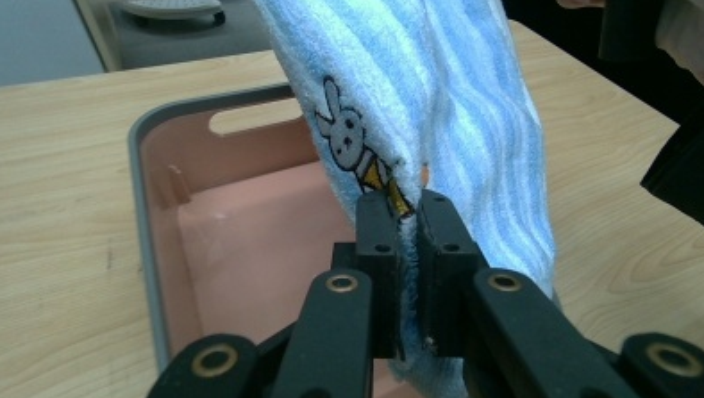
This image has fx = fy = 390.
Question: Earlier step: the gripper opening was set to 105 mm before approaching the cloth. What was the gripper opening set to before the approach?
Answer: 105 mm.

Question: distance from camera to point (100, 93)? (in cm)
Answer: Approx. 44.6 cm.

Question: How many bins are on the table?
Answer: One.

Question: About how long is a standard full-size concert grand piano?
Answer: A concert grand piano is usually about 2.7 metres long.

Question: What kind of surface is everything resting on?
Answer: A light wooden tabletop.

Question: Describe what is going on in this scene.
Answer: A black gripper is holding a blue and white striped towel with a rabbit design on it. Behind and below the towel is a pink bin with a grey rim, sitting on a light wooden table. Some dark equipment is partly visible at the right side.

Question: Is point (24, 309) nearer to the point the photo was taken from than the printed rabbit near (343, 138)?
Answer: No.

